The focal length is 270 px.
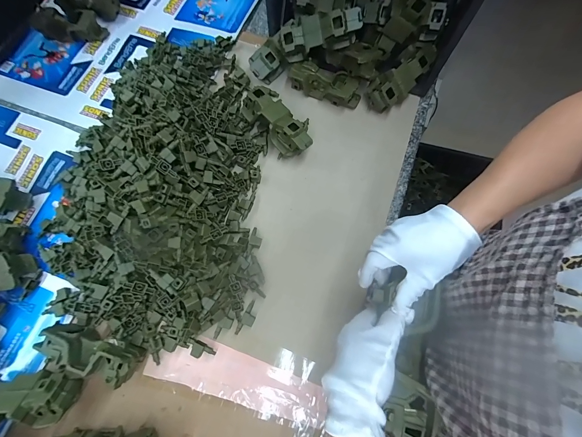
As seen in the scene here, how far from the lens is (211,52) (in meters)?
0.677

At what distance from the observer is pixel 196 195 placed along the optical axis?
20.29 inches

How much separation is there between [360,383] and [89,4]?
100.4 centimetres

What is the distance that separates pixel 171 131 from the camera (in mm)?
508

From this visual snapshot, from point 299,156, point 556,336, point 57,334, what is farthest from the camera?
point 299,156

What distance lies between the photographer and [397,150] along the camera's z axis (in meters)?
0.646

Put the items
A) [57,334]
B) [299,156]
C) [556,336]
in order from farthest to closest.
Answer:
[299,156], [57,334], [556,336]

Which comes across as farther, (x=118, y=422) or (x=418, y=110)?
(x=418, y=110)

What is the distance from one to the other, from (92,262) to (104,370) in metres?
0.200

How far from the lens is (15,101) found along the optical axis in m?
0.645

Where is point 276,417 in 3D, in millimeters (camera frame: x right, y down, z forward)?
(-27, 361, 483)

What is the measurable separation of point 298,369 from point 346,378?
297 mm

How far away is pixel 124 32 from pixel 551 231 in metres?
0.969

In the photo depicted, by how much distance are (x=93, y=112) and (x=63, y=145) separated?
109 mm

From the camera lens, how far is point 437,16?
0.606 metres

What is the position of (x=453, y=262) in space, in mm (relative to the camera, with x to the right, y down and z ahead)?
(166, 45, 271)

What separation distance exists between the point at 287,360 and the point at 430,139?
53.87 inches

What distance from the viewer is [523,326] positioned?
0.568 feet

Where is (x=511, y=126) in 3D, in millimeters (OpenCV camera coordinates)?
(1052, -439, 1270)

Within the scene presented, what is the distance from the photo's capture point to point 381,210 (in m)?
0.611

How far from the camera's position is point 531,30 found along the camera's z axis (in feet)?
4.069

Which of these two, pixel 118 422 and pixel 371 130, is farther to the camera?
pixel 371 130
